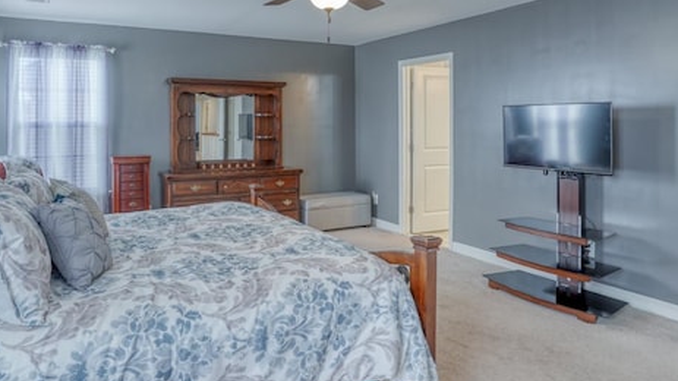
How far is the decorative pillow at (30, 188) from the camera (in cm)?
246.7
